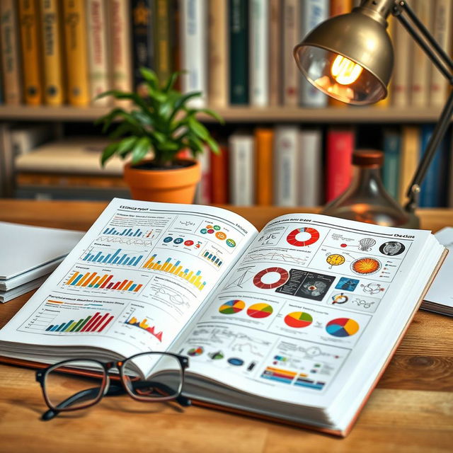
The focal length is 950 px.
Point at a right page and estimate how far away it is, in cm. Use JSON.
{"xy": [308, 308], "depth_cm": 97.2}
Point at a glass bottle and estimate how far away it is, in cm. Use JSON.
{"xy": [368, 195], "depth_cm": 125.7}
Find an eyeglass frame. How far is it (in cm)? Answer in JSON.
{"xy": [107, 383], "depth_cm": 91.2}
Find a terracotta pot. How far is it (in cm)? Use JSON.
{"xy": [163, 183], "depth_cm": 129.9}
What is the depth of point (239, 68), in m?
1.876
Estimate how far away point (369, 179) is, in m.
1.256
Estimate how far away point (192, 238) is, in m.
1.079
